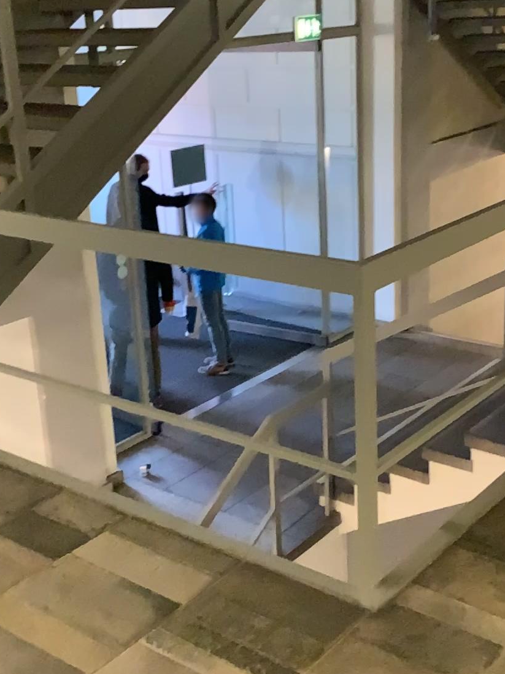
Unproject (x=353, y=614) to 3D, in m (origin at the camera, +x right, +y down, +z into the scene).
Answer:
(0.26, 0.70, 2.49)

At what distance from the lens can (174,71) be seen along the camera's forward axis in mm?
4667

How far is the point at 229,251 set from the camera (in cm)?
260

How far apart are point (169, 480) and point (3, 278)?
1.37 meters

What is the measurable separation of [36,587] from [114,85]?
98.3 inches

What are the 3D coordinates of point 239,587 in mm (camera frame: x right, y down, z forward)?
(-36, 668, 2639)

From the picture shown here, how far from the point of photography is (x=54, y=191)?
4.08 meters

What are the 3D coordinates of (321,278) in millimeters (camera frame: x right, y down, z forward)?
(170, -144, 2401)

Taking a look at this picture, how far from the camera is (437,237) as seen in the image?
262cm

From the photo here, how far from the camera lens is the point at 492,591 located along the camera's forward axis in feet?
8.36

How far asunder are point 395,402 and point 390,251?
0.51m

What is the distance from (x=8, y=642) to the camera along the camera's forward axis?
2450mm

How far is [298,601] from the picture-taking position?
2.57 m

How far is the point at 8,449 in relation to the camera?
11.5ft

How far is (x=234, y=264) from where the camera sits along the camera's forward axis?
101 inches
